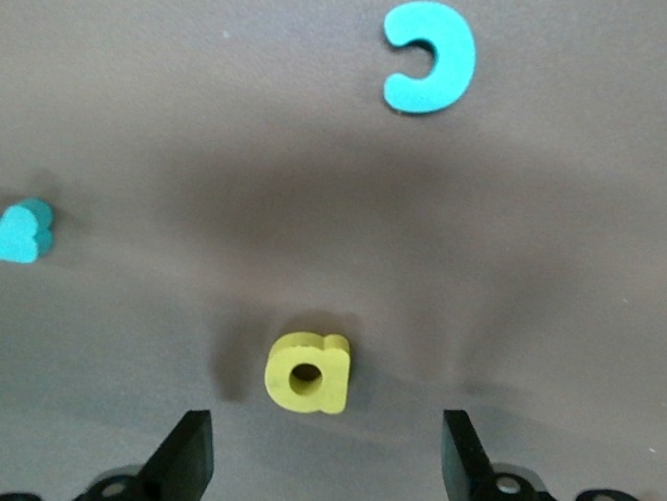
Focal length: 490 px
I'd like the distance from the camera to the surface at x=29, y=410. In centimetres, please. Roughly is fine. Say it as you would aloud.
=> sixteen centimetres
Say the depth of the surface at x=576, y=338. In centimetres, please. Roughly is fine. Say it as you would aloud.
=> fifteen centimetres
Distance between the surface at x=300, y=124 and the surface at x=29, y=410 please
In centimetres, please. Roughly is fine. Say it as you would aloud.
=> thirteen centimetres
